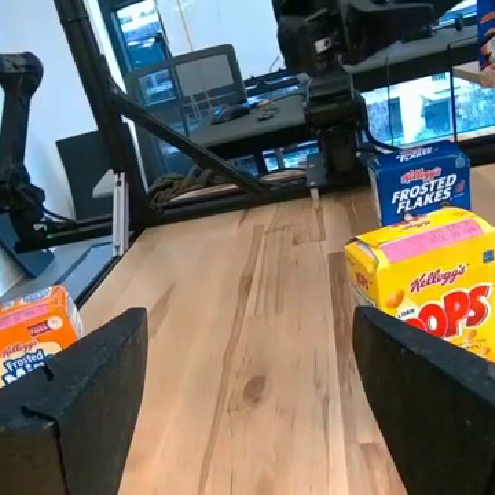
> If the orange box @ (17, 332) were shoved to the left across the picture, would it head toward the edge or the middle? Return JSON.
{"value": "the edge"}
> For a person standing where the camera is and facing the same way, which hand, left or right, is farther from the orange box @ (17, 332)? Return JSON.
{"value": "right"}
